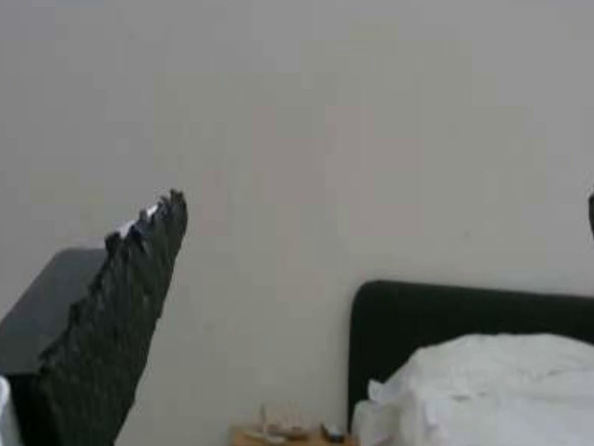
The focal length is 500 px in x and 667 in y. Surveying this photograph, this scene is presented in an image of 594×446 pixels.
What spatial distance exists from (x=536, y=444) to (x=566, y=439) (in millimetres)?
117

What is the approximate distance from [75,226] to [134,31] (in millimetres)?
562

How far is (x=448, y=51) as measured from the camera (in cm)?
208.1

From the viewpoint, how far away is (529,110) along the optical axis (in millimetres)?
2125

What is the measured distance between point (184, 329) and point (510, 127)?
1.48 m

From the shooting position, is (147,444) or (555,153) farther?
(555,153)

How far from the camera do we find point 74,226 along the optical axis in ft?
5.90

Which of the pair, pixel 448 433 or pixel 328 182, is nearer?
pixel 448 433

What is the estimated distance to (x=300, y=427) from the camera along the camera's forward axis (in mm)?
1583

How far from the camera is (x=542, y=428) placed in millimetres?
1068

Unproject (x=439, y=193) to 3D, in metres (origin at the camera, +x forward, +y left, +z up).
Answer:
(2.012, -0.584, 0.092)

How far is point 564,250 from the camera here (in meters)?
2.08

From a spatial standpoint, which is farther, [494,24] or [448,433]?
[494,24]

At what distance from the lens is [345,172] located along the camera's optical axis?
1956 millimetres

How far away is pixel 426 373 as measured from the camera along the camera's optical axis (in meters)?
1.48

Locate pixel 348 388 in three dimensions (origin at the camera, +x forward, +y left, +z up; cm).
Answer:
(187.4, -19.3, -46.2)

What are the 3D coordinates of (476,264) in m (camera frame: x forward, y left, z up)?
(2.011, -0.743, -0.127)

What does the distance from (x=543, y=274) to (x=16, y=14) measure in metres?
2.15

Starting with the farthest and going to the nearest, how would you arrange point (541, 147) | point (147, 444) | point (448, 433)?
point (541, 147)
point (147, 444)
point (448, 433)

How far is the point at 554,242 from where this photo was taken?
208.1cm

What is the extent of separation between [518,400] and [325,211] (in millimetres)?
872

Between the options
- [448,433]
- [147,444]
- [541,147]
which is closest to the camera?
[448,433]

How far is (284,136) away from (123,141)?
0.57m
